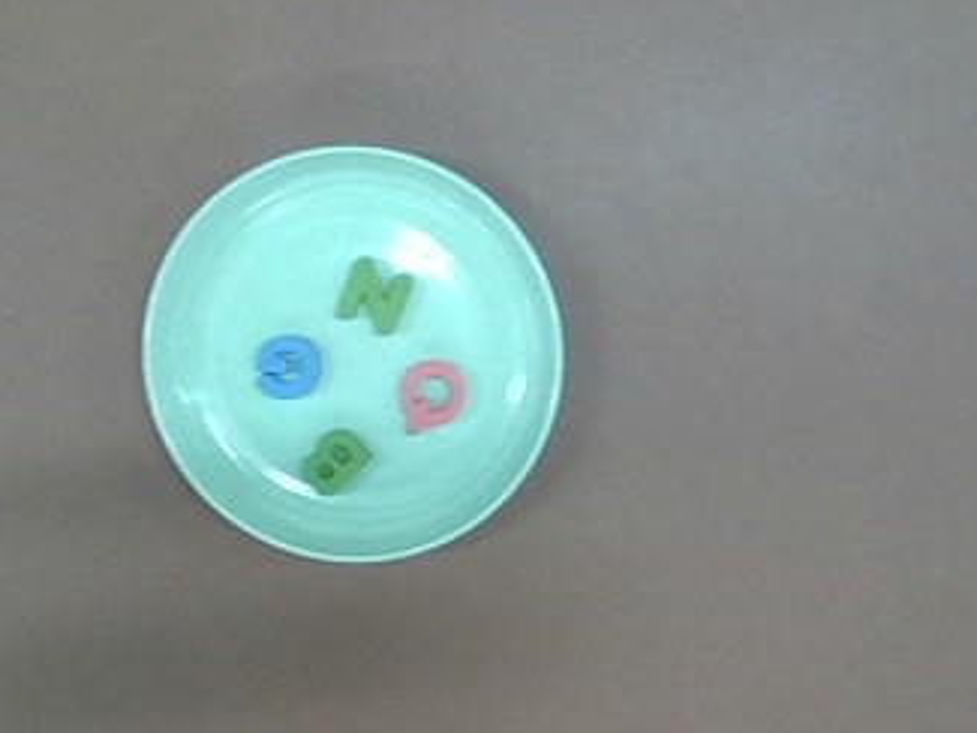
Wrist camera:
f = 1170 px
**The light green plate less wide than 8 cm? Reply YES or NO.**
NO

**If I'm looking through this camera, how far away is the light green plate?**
57.4 cm

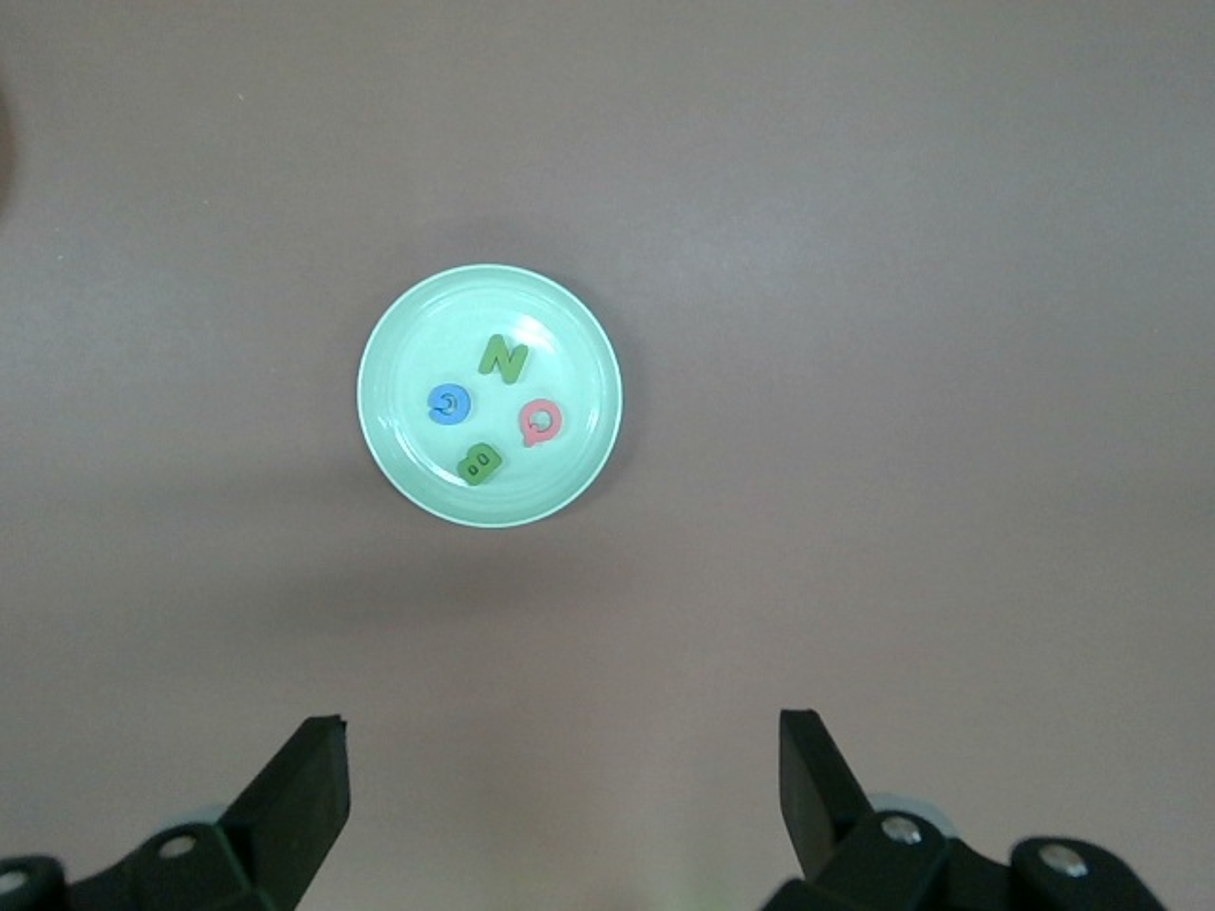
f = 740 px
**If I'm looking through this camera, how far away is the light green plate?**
57.3 cm

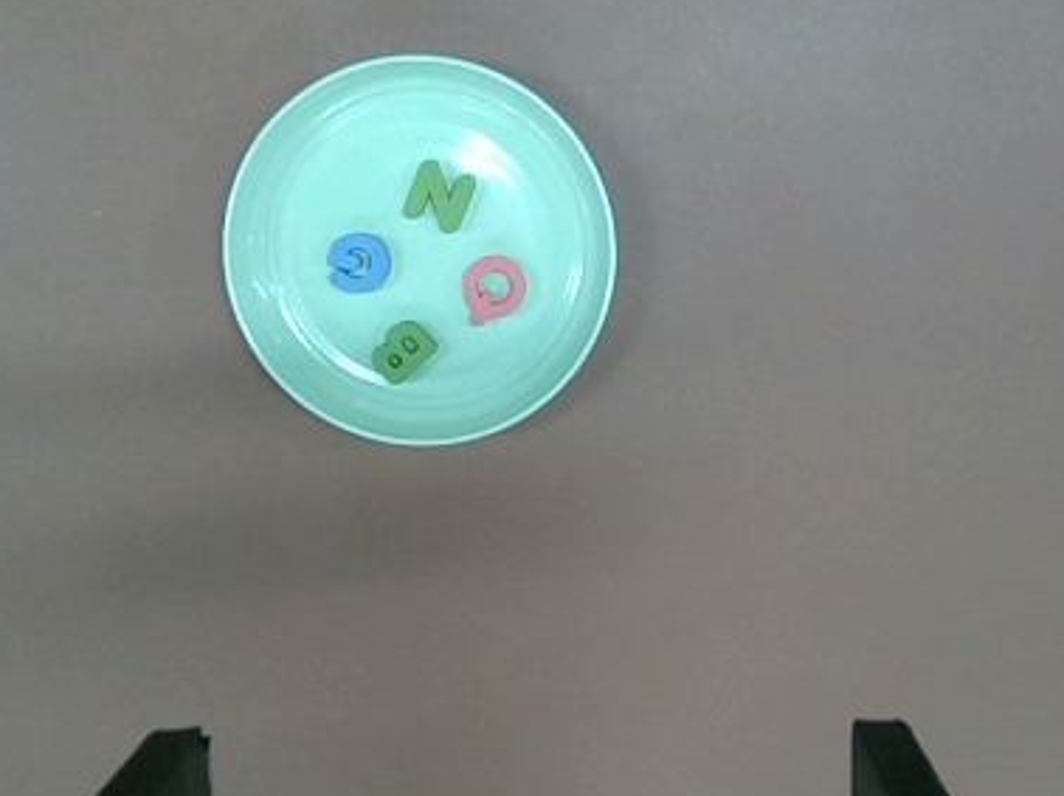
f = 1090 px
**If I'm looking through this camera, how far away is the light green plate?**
57.1 cm

